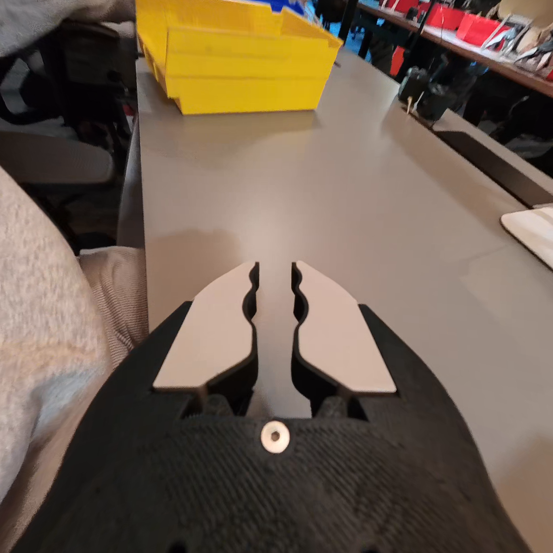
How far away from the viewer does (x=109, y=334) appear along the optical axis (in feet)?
0.740

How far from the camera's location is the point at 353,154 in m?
0.396

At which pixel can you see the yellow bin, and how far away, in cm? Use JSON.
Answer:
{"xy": [239, 68], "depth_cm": 34.1}

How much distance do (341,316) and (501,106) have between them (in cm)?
210.5

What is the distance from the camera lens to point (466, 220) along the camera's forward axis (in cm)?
34.0

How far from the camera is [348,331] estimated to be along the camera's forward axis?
0.272ft

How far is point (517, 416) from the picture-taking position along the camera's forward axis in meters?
0.189

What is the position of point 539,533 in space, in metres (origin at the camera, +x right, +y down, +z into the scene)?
(0.167, 0.164, 0.148)

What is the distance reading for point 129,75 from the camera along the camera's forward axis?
0.700 m

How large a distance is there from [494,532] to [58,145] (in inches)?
15.26

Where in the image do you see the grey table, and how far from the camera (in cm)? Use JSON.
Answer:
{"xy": [329, 194], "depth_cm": 31.9}

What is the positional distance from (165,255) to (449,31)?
2.725m

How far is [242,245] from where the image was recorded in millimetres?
243

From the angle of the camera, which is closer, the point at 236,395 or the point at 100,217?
the point at 236,395

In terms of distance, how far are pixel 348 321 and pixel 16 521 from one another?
20.8cm

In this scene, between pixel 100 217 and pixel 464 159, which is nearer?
pixel 464 159

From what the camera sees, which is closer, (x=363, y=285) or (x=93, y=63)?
(x=363, y=285)

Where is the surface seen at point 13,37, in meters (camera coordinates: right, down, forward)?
(-0.331, -0.302, 0.292)

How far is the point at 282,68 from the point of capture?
36.4 cm
